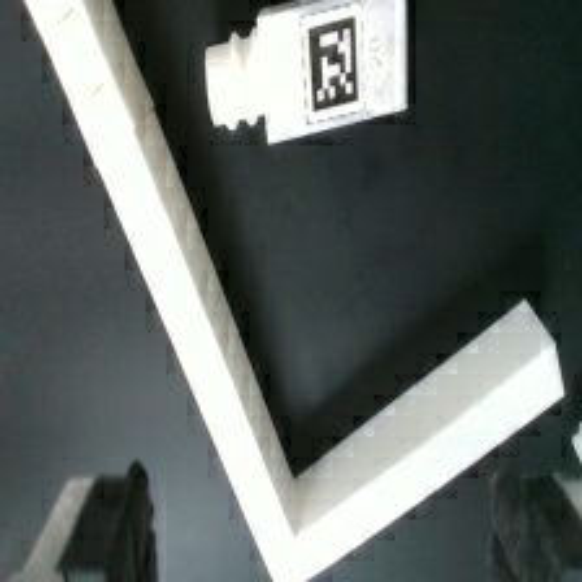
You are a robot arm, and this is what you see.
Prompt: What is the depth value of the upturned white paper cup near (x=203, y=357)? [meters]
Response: I can't spot any upturned white paper cup.

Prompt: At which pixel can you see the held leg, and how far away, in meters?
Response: This photo doesn't show any held leg.

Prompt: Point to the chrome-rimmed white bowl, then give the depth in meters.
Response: I can't find the chrome-rimmed white bowl in this picture.

